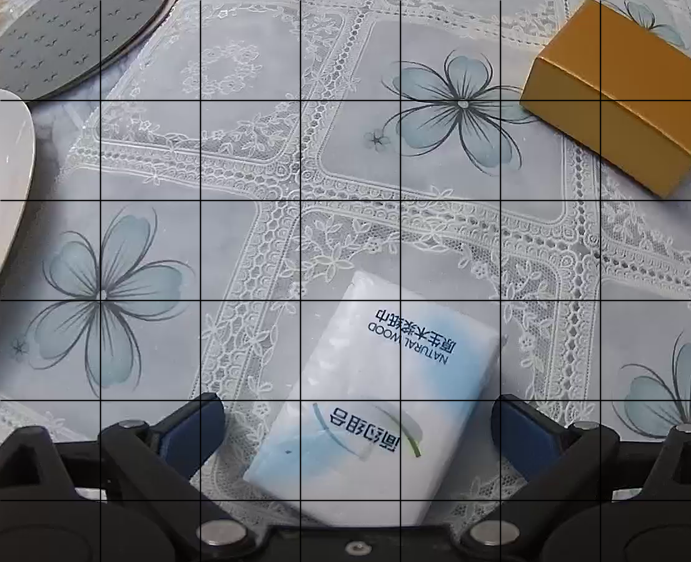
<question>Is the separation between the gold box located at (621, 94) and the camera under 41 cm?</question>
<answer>Yes</answer>
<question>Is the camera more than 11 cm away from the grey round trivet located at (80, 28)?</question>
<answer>Yes</answer>
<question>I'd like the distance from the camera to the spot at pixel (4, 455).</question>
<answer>7.3 cm</answer>
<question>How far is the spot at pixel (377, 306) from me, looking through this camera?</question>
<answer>14.0 cm</answer>
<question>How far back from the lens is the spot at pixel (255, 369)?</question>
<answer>16.4 cm</answer>
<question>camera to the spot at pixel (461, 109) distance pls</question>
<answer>20.9 cm</answer>
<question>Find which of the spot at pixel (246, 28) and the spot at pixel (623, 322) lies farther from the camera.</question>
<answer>The spot at pixel (246, 28)</answer>
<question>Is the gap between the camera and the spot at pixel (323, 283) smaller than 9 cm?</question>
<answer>No</answer>
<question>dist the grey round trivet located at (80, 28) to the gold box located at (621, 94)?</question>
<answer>32.7 cm</answer>
